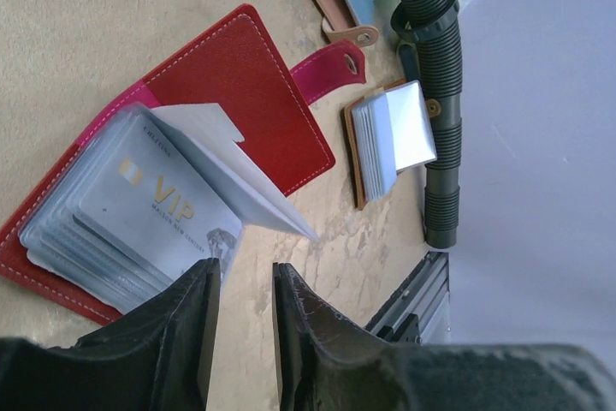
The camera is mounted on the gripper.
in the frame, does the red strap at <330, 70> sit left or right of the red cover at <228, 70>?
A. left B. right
B. right

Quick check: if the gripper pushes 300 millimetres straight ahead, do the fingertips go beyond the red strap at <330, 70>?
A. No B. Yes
B. Yes

